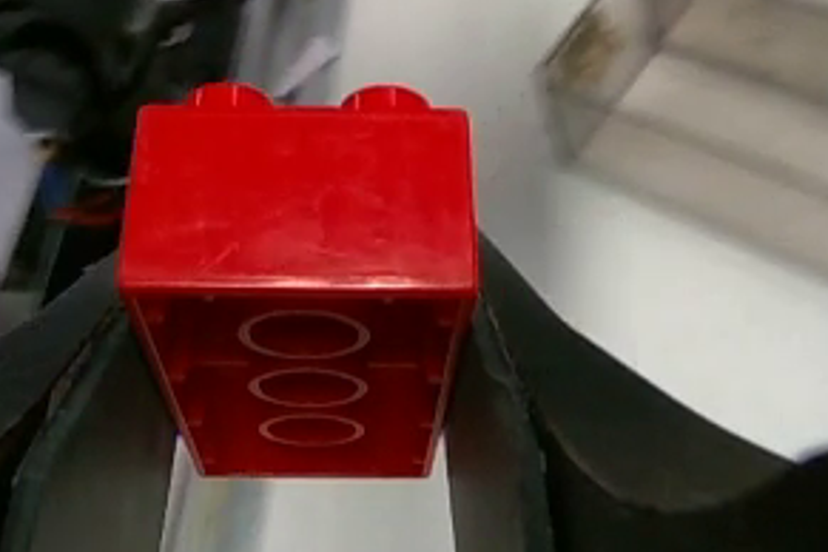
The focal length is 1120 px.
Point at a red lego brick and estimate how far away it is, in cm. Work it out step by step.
Pixel: (297, 260)
Endpoints: (120, 281), (476, 281)
Span in pixels = 476 - 120 = 356 px
Real span ≈ 3.1 cm
Distance from the camera = focal length × real span / span in pixels = 1120 × 3.1 / 356 = 9.8 cm
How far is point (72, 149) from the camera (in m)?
0.522
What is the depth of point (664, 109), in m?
0.500
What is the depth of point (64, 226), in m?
0.533
